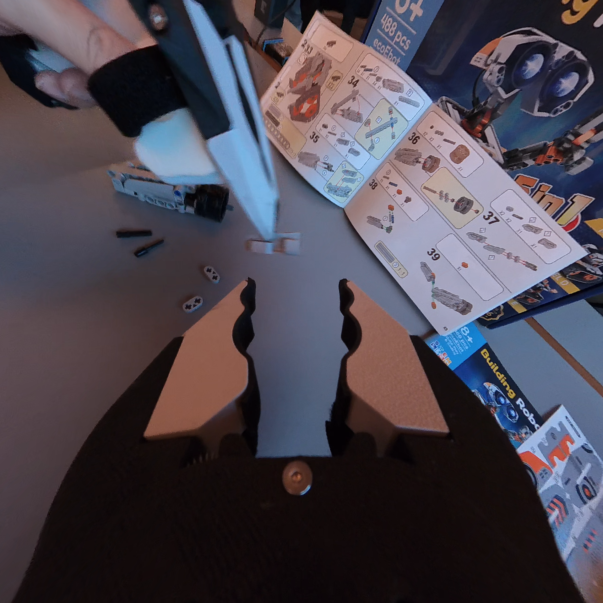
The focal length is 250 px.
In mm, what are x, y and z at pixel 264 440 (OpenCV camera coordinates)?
(-24, 91, 167)

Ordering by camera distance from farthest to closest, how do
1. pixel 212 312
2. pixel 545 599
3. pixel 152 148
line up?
pixel 152 148 > pixel 212 312 > pixel 545 599

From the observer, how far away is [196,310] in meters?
0.191

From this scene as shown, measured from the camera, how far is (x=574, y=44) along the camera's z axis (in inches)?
6.50

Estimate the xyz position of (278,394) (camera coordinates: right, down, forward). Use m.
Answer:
(-0.016, 0.067, 0.183)

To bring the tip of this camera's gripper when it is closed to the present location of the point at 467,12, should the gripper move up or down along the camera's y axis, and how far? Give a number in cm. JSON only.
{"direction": "up", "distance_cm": 20.8}

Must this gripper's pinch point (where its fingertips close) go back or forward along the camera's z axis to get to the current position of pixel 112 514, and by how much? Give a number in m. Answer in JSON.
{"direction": "back", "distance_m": 0.105}

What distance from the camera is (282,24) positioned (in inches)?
19.38

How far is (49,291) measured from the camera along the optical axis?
0.535 ft

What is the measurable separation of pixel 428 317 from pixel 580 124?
0.175 m

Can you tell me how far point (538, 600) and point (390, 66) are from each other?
0.325m

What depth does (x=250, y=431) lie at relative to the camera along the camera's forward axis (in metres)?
0.164

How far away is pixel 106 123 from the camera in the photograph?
0.241 meters

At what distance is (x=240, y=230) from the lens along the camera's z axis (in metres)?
0.238

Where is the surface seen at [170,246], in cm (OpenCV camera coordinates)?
(-10.7, -4.5, 20.6)

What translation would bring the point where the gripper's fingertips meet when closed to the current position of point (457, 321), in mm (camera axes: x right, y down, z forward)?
(156, 33, 97)

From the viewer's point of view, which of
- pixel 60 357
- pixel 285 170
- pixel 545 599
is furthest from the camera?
pixel 285 170

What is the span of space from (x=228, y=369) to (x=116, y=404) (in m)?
0.030

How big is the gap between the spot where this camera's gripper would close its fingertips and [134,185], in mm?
164

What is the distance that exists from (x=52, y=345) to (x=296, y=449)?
0.164m

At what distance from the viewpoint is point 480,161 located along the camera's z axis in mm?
218

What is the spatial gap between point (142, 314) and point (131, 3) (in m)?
0.152

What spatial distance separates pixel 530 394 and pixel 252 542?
34.4cm

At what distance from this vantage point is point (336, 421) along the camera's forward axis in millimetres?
188

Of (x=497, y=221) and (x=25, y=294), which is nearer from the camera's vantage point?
(x=25, y=294)

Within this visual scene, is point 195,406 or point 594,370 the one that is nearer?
point 195,406
